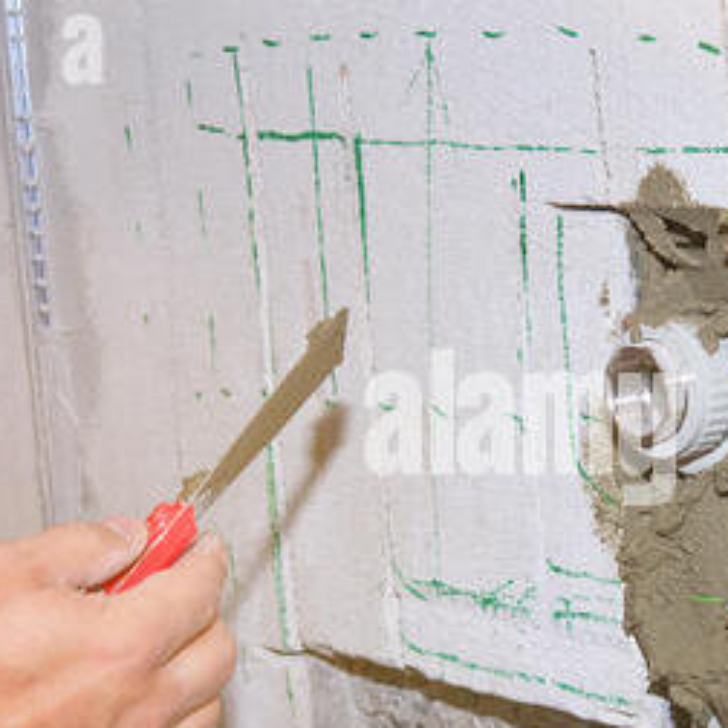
- What's the distance from my viewpoint to the putty knife? [centimeters] Tell me briefly.
- The camera is 101.0 centimetres from the putty knife.
